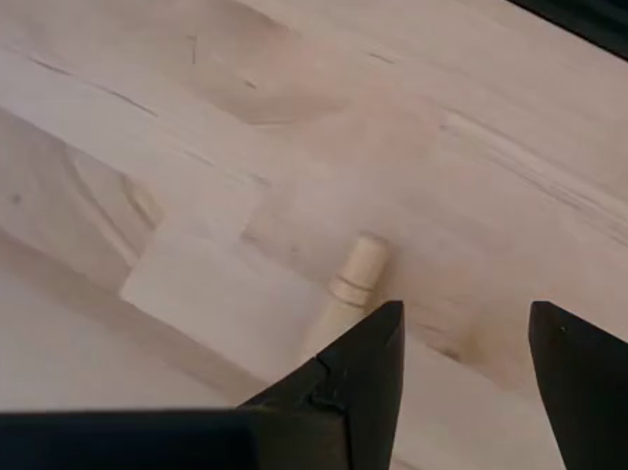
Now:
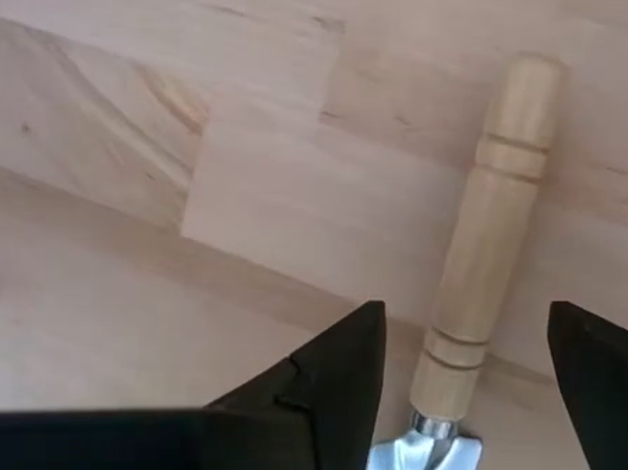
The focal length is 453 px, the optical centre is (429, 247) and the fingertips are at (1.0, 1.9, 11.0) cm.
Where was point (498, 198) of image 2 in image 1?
[334, 315]
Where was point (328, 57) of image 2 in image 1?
[255, 201]
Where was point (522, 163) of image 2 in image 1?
[354, 295]
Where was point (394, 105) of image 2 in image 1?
[291, 239]
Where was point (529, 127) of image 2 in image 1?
[361, 276]
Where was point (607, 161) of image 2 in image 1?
[413, 300]
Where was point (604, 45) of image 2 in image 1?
[420, 231]
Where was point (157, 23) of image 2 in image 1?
[143, 152]
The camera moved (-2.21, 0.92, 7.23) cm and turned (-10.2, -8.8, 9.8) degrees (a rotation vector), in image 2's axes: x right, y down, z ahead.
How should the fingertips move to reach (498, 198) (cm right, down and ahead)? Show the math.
In image 1: (334, 315)
Lens distortion: small
Corrected for the turn = (334, 315) rotated by (10.2, 8.8, -9.8) degrees = (411, 242)
Disparity in x = 411 - 498 = -87 px
Pixels from centre = 411 - 429 = -18 px
Depth = (focal length * move right - pixels from centre * move ahead) / disparity = (453 * (-2.21) - (-18) * 7.23) / (-87) = (-1001.13 - (-130.14)) / (-87) = -870.99 / (-87) = 10.0 cm
Right of the camera = (x - centre x) * depth / focal length = (498 - 429) * 10.0 / 453 = 1.5 cm
Down from the camera = (y - centre y) * depth / focal length = (198 - 247) * 10.0 / 453 = -1.1 cm
Offset = (right, down, depth) - fingertips = (1.5, -1.1, 10.0) - (1.0, 1.9, 11.0) = (0.5, -3.0, -1.0) cm
Would closing now pinch that exact spot? no
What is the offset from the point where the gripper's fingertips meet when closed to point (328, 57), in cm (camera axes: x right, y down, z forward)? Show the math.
In image 1: (255, 201)
Lens distortion: small
Corrected for the turn = (255, 201) rotated by (10.2, 8.8, -9.8) degrees = (315, 146)
Disparity in y = 146 - 57 = 89 px
Pixels from centre = 146 - 247 = -101 px
Depth = (focal length * move down - pixels from centre * move ahead) / disparity = (453 * 0.92 - (-101) * 7.23) / 89 = (416.76 - (-730.23)) / 89 = 1146.99 / 89 = 12.9 cm
Right of the camera = (x - centre x) * depth / focal length = (328 - 429) * 12.9 / 453 = -2.9 cm
Down from the camera = (y - centre y) * depth / focal length = (57 - 247) * 12.9 / 453 = -5.4 cm
Offset = (right, down, depth) - fingertips = (-2.9, -5.4, 12.9) - (1.0, 1.9, 11.0) = (-3.9, -7.3, 1.9) cm
Would closing now pinch that exact spot? no
